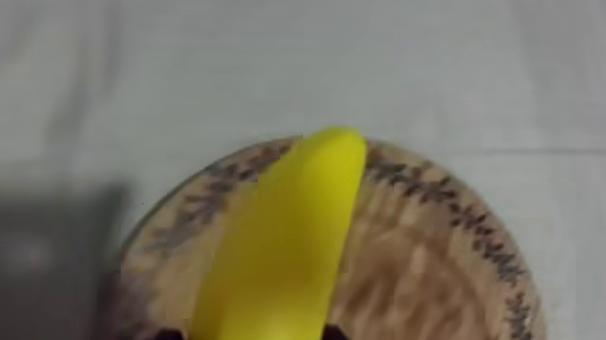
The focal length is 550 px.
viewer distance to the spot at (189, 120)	14.8 inches
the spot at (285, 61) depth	16.2 inches
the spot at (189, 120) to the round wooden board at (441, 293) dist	8.5 inches
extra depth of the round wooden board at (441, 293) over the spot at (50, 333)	2.7 inches
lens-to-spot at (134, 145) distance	14.1 inches
